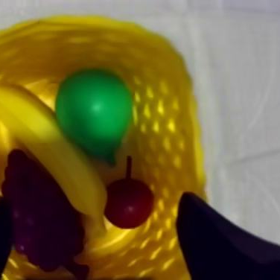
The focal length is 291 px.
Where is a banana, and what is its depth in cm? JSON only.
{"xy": [45, 149], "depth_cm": 23.3}
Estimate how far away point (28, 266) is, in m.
0.23
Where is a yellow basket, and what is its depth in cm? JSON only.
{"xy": [177, 134], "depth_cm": 21.3}
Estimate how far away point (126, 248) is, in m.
0.26
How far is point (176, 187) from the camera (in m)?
0.23
